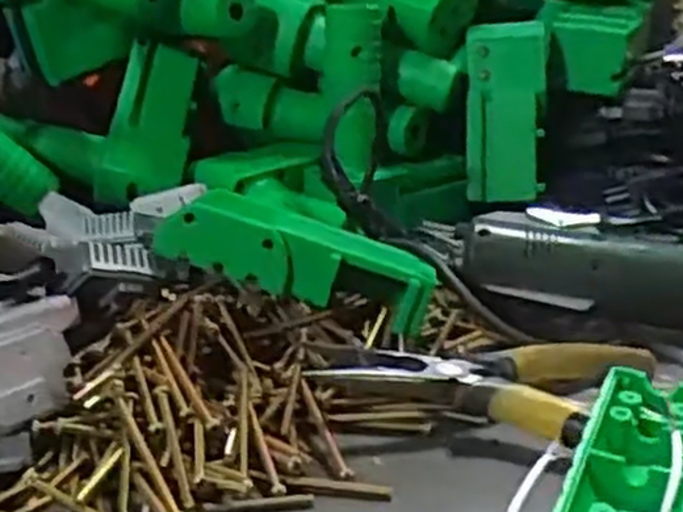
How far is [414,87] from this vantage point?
61.0 cm

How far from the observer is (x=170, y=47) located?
0.64 metres

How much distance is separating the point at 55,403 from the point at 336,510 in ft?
0.35

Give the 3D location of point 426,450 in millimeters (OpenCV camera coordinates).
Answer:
(32, 73, 356)

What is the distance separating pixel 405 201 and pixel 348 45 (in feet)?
0.33

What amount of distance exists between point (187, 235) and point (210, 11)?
225mm

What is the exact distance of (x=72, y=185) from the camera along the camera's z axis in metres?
0.59

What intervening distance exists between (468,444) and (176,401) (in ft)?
0.36

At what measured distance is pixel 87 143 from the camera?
1.972ft

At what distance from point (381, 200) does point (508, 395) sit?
248 millimetres

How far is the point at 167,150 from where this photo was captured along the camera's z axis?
0.60 metres

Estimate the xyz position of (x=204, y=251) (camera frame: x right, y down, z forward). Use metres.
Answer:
(-0.057, -0.002, 0.392)

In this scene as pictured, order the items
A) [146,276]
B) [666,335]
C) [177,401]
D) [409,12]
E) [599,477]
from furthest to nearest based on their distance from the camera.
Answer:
1. [409,12]
2. [666,335]
3. [146,276]
4. [177,401]
5. [599,477]

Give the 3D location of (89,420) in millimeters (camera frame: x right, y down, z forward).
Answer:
(-90, 59, 337)

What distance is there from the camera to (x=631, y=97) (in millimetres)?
640

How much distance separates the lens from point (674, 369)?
430 mm

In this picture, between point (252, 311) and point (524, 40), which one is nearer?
point (252, 311)

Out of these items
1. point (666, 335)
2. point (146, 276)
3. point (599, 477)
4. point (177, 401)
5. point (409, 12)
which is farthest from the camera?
point (409, 12)

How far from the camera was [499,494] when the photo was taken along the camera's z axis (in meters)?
0.33

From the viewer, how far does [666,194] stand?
1.891 ft

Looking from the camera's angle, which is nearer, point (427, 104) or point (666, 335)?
point (666, 335)

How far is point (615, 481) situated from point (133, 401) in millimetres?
170

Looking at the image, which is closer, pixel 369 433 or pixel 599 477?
pixel 599 477
